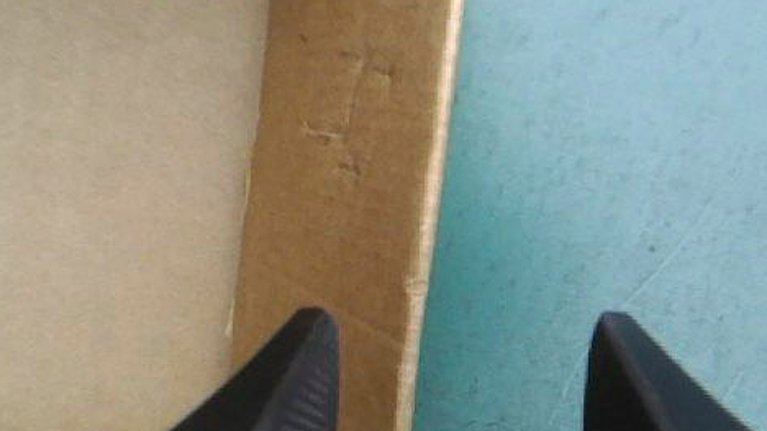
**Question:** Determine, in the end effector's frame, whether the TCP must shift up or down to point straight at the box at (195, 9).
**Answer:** Up

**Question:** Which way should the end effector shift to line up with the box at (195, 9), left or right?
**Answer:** Left

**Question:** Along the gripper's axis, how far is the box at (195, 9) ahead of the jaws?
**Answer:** 15.5 cm

